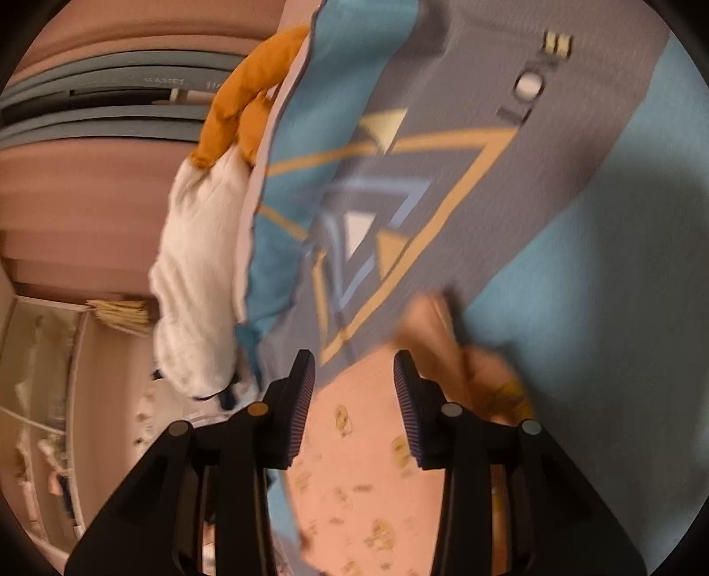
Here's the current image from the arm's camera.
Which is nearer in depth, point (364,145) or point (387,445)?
point (387,445)
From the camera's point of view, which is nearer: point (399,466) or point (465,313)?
point (465,313)
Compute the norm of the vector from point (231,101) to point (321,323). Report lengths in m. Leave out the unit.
0.364
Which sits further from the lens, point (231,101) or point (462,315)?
point (231,101)
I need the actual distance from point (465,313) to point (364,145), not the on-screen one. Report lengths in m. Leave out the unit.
0.153
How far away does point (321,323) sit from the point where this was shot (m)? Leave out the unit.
0.274
